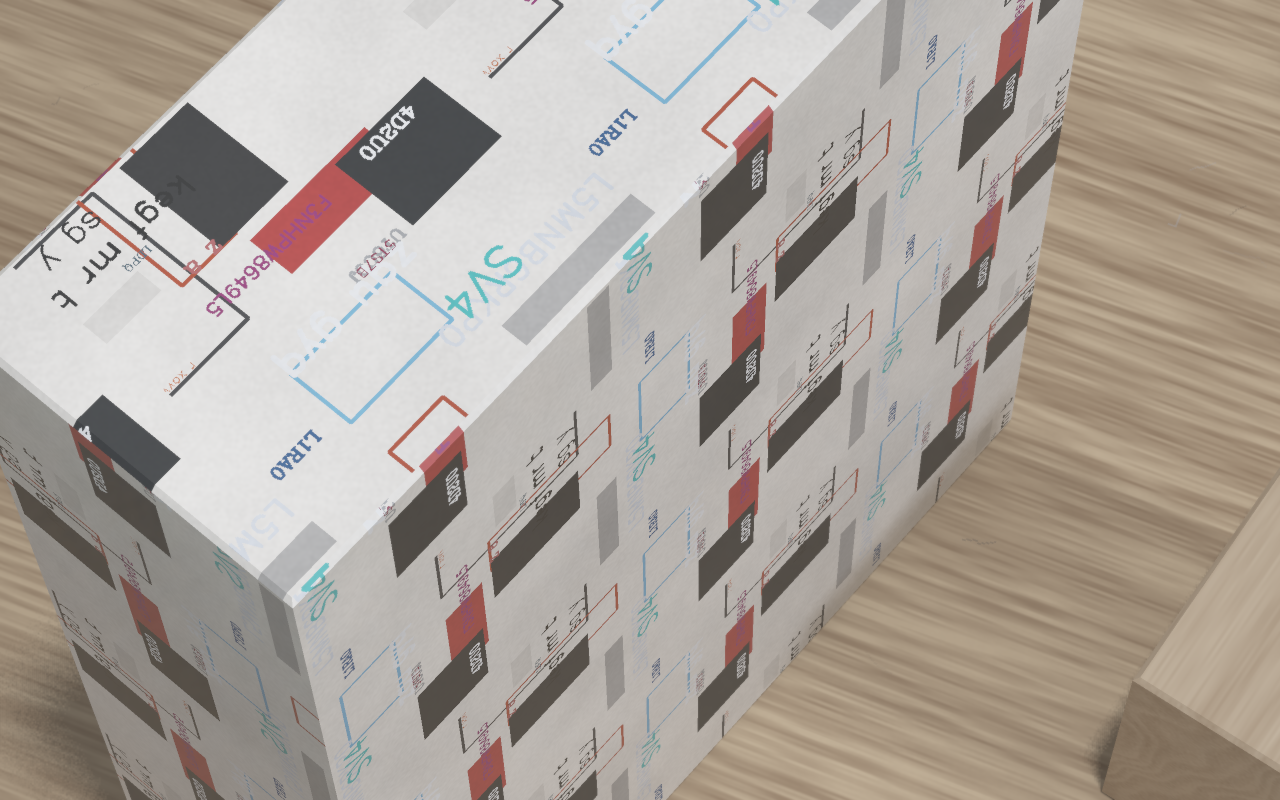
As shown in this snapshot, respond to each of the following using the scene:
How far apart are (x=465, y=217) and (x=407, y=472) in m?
0.035

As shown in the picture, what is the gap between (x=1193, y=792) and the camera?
0.670 metres

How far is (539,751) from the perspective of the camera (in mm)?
611

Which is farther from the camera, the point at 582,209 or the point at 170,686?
the point at 170,686

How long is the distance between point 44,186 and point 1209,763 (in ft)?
0.800

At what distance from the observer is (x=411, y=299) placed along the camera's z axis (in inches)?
19.65

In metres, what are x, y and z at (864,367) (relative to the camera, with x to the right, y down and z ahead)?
(0.035, -0.005, 0.623)

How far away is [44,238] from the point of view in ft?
1.651

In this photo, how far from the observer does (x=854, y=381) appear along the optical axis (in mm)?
624

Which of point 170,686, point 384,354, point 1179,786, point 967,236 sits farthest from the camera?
point 1179,786

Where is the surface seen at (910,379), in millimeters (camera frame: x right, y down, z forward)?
(44, -3, 650)

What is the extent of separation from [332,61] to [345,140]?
1.2 cm

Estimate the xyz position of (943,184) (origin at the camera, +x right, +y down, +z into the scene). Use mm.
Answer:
(45, -32, 594)

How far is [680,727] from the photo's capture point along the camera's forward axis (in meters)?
0.672

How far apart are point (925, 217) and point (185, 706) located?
0.428ft

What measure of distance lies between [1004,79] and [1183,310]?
16.0 cm

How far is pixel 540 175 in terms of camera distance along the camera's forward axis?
0.506 meters

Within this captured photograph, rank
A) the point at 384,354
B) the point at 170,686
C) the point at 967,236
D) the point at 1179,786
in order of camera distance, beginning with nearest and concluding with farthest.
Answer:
the point at 384,354, the point at 170,686, the point at 967,236, the point at 1179,786

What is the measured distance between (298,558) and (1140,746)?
0.225 metres

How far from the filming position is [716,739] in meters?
0.698

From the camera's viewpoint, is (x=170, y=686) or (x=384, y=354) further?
(x=170, y=686)

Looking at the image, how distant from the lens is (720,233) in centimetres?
52.4

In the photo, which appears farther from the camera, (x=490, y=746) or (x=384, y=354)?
(x=490, y=746)
